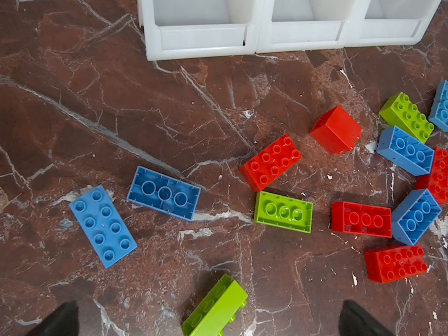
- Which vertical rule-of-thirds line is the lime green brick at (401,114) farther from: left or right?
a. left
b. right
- a.
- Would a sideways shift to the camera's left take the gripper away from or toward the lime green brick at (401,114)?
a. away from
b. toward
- a.
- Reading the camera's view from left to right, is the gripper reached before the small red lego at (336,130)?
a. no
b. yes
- b.
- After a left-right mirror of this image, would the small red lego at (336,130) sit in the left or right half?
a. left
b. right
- a.
